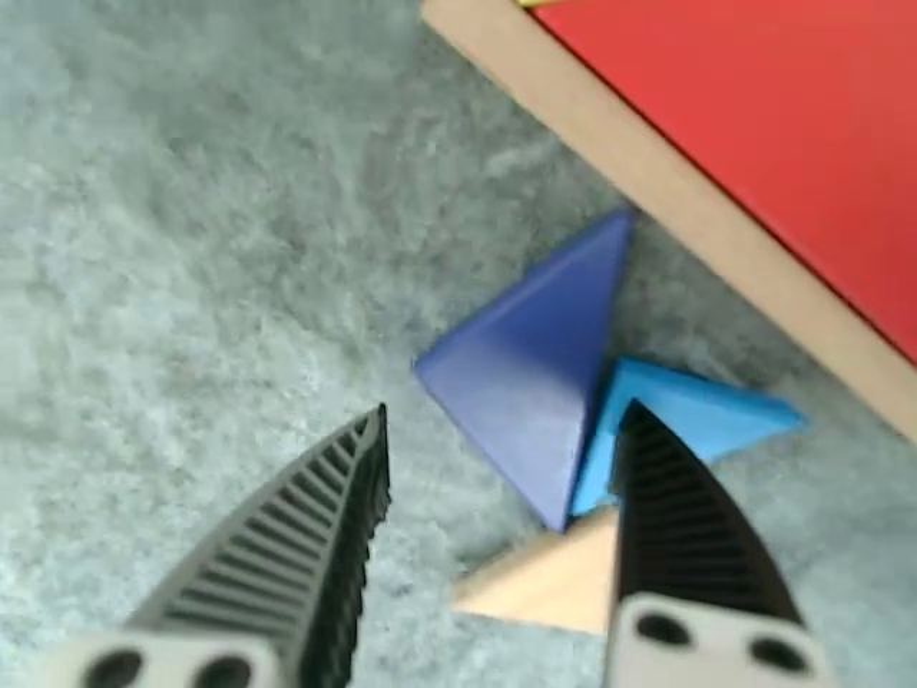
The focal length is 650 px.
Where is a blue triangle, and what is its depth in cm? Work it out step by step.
Pixel: (513, 373)
Endpoints: (442, 339), (598, 371)
Apparent span = sqrt((598 - 442)^2 + (371 - 339)^2) = 159 px
Real span ≈ 2.9 cm
Depth = focal length * real span / apparent span = 650 * 2.9 / 159 = 11.9 cm
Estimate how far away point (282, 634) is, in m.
0.076
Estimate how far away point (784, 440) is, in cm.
13.2
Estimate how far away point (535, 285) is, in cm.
11.4
